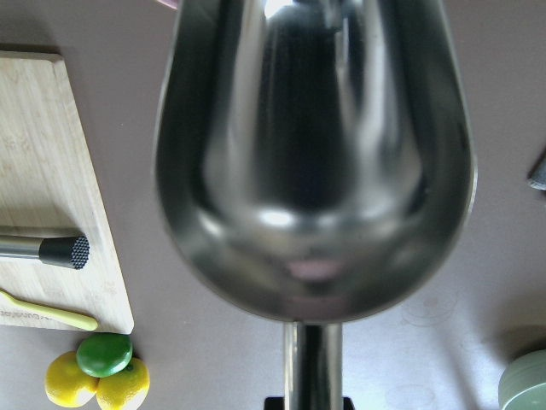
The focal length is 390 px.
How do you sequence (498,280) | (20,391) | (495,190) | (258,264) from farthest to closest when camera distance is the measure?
1. (20,391)
2. (498,280)
3. (495,190)
4. (258,264)

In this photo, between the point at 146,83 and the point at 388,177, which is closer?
the point at 388,177

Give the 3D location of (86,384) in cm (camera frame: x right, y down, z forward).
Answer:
(-23.7, 22.9, 49.7)

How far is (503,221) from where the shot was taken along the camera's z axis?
36.9cm

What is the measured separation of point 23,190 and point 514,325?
21.14 inches

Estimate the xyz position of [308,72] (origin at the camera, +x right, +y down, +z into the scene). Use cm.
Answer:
(0.9, -3.4, 10.3)

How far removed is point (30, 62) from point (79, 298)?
263 millimetres

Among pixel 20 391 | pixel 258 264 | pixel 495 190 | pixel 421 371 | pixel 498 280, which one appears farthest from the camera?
pixel 20 391

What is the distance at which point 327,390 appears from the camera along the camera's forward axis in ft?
0.276

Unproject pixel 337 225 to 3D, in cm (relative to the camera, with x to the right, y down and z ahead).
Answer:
(1.6, 0.6, 9.8)

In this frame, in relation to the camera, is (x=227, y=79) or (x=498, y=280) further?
(x=498, y=280)

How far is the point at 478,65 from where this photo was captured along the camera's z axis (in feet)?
0.945

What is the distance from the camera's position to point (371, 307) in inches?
3.95

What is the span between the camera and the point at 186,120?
103 mm

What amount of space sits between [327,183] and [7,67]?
0.988ft

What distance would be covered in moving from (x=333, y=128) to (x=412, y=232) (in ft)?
0.110

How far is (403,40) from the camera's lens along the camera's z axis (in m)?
0.110

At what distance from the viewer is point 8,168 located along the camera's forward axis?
345 millimetres

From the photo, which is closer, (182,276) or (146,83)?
(146,83)

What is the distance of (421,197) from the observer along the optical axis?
102 mm

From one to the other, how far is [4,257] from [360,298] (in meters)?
0.393

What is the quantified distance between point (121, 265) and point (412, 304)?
32.5 centimetres

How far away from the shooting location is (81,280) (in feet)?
1.393
